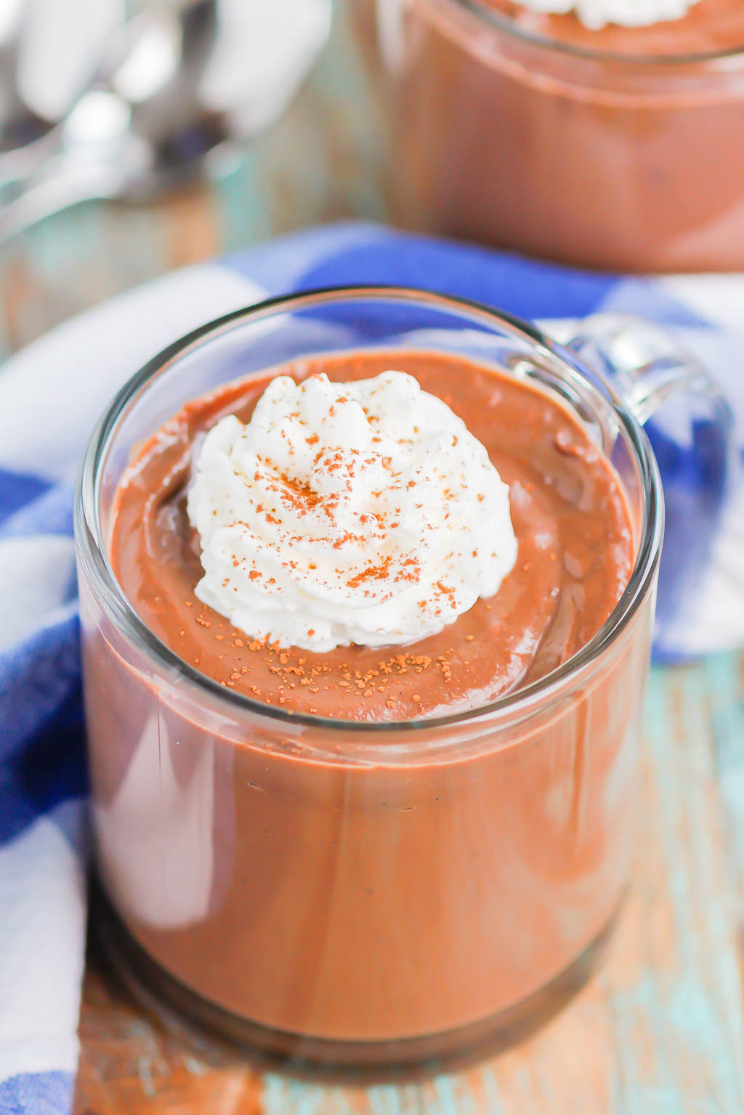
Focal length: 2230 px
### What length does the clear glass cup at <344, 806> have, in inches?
4.4 inches

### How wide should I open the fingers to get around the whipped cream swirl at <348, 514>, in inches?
1.8 inches

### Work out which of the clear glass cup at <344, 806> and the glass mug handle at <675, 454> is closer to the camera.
The clear glass cup

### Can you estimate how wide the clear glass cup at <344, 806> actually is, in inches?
3.1 inches

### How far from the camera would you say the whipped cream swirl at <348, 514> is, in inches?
12.5 inches

